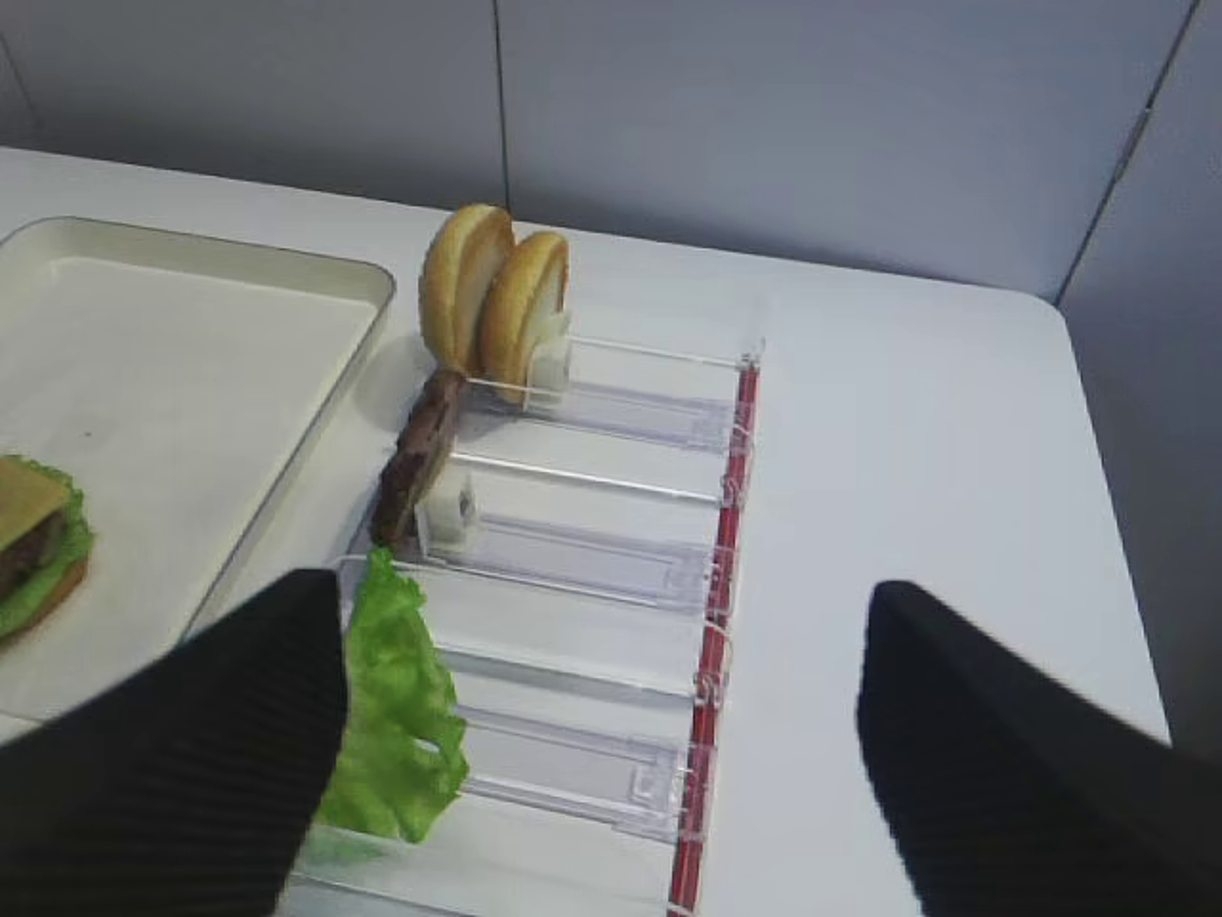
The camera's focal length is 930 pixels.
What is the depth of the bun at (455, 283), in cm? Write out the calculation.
Real size ≈ 3.6 cm
Opposite edges: (423, 274), (487, 292)
Size in pixels = sqrt((487 - 423)^2 + (292 - 274)^2) = 66 px
Distance = focal length * real size / size in pixels = 930 * 3.6 / 66 = 50.7 cm
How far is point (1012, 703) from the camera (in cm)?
8.7
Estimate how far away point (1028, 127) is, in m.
0.571
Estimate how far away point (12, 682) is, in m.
0.404
